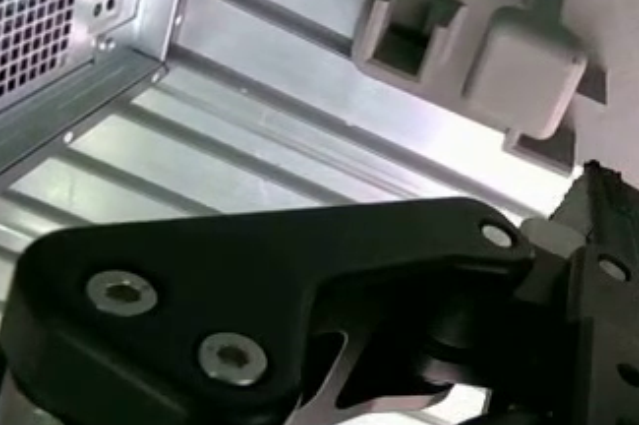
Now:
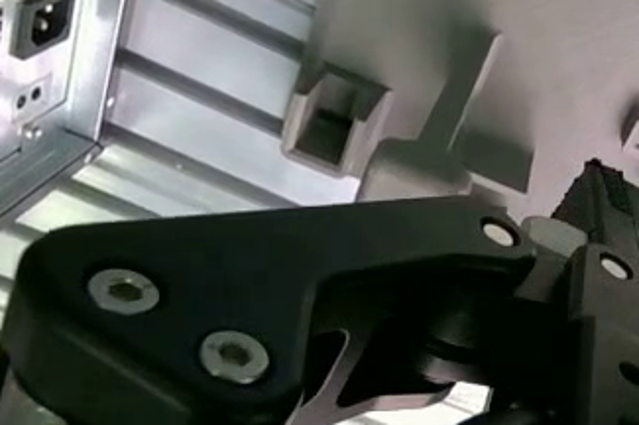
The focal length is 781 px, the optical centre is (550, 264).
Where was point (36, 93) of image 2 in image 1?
[110, 3]
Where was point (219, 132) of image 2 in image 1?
[286, 53]
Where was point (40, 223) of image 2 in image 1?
[93, 149]
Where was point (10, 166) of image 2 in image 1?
[83, 76]
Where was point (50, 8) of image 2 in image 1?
out of view
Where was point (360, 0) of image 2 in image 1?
out of view
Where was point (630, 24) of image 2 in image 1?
out of view
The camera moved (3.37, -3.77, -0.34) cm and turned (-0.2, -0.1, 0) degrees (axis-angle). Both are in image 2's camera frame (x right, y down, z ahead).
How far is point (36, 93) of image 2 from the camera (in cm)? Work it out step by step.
In image 1: (110, 3)
Lens distortion: too large to triangulate
Estimated depth ≈ 32.4 cm
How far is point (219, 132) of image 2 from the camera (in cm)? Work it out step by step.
In image 1: (286, 53)
Lens distortion: small
With the camera's turn undone = (286, 53) rotated by (0.2, 0.1, 0) degrees = (287, 50)
Disparity in y = 50 - 132 = -82 px
Pixels from centre = 50 - 264 = -214 px
Depth = (focal length · move down - pixels from centre · move ahead) / disparity = (781 · (-3.77) - (-214) · (-0.34)) / (-82) = (-2944.37 - 72.76) / (-82) = -3017.13 / (-82) = 36.8 cm
